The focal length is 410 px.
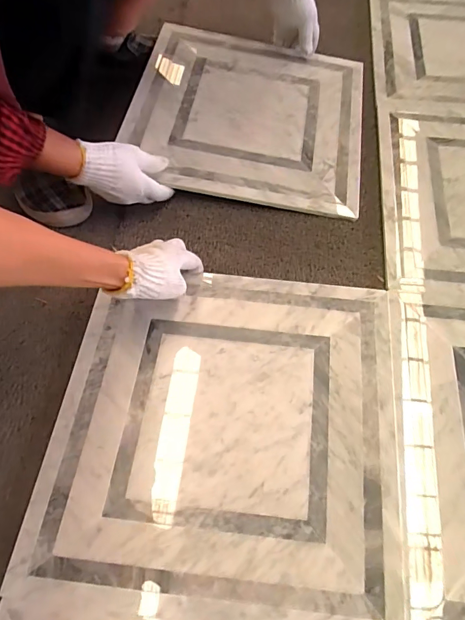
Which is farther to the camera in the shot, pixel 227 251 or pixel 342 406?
pixel 227 251

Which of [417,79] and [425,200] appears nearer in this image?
[425,200]

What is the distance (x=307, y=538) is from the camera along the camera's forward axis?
41.7 cm

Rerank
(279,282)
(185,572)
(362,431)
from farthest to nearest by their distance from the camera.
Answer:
(279,282) > (362,431) > (185,572)

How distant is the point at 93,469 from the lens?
18.08 inches

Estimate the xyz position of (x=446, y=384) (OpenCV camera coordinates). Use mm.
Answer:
(272, 94, 494)

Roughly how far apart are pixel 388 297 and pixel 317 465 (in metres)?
0.25

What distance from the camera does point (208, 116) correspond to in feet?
2.35

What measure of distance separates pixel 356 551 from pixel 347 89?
0.78 metres

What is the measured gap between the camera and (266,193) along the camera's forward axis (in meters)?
0.65

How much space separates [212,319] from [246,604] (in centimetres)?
32.0

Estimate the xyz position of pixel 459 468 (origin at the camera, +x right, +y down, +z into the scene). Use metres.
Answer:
(0.261, 0.183, 0.447)

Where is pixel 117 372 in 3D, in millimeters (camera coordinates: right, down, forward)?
(-144, 80, 517)

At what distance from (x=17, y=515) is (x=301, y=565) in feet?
1.01

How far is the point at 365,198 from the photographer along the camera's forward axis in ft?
2.16

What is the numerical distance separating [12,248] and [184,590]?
360mm

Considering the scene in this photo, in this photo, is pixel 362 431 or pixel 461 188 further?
pixel 461 188

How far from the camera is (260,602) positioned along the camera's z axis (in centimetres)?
39.3

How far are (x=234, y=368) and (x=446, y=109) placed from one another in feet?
2.10

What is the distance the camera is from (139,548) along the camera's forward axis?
1.378 feet

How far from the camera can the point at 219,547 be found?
1.369 ft

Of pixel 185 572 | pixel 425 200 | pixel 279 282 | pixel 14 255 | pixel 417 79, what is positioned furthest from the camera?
pixel 417 79

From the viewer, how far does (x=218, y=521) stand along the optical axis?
0.43 metres
